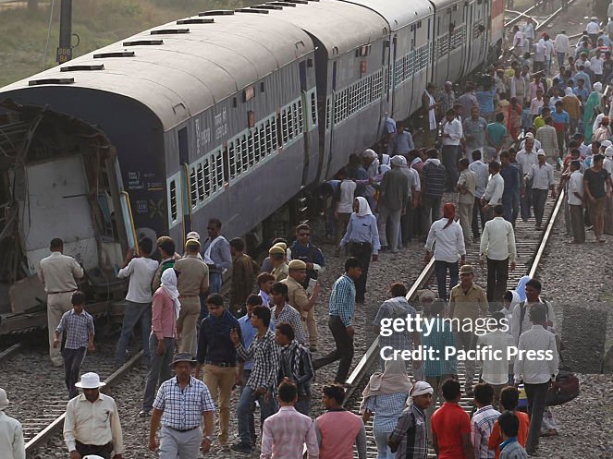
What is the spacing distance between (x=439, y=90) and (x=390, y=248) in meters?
12.7

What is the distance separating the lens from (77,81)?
16777mm

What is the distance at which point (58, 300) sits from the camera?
50.9 ft

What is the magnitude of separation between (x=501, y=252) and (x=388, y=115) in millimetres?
10559

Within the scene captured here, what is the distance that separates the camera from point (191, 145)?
17195 mm

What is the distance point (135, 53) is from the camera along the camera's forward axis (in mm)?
19209

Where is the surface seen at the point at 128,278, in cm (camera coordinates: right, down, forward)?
(-192, 53, 1596)

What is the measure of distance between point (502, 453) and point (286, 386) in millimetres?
1584

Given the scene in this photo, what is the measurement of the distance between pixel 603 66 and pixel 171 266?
2344 centimetres

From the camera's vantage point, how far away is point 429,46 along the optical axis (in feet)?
107

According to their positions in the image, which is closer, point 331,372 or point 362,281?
point 331,372

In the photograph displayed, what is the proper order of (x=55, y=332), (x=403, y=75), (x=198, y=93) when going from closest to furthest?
1. (x=55, y=332)
2. (x=198, y=93)
3. (x=403, y=75)

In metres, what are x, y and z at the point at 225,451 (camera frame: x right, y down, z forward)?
(-0.73, 2.00, 13.31)

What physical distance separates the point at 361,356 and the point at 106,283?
2978 mm

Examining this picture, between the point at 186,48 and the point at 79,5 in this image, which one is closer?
the point at 186,48

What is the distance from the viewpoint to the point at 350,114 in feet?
81.5

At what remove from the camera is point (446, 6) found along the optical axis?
34370 mm

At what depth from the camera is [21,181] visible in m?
16.3

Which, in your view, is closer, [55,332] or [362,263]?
[55,332]

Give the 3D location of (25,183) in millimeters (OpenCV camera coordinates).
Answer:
(-3123, -514, 16357)

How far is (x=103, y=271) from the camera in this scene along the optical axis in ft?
54.1

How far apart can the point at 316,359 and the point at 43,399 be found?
115 inches

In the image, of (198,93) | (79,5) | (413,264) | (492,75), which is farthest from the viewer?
(79,5)
